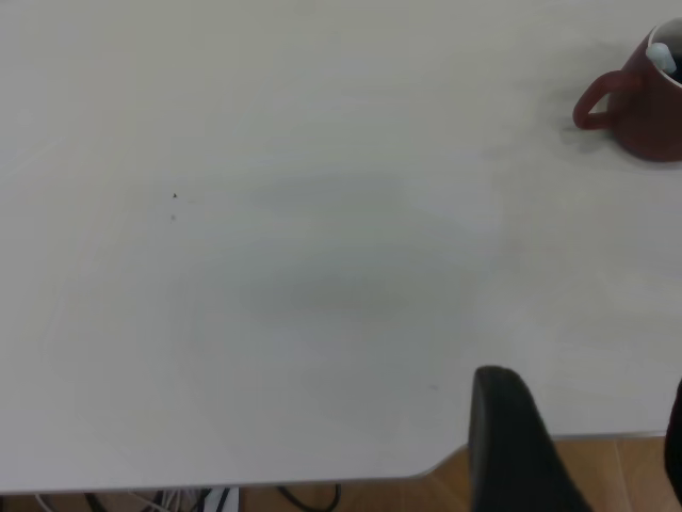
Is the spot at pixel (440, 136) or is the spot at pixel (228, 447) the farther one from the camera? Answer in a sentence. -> Between the spot at pixel (440, 136) and the spot at pixel (228, 447), the object deeper in the scene is the spot at pixel (440, 136).
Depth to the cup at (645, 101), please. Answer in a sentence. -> The camera sees the cup at (645, 101) at a depth of 49.6 cm.
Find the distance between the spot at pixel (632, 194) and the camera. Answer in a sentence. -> The spot at pixel (632, 194) lies at roughly 53.4 cm from the camera.
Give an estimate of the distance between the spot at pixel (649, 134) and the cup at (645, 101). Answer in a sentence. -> The Euclidean distance from the spot at pixel (649, 134) to the cup at (645, 101) measures 3.3 cm.
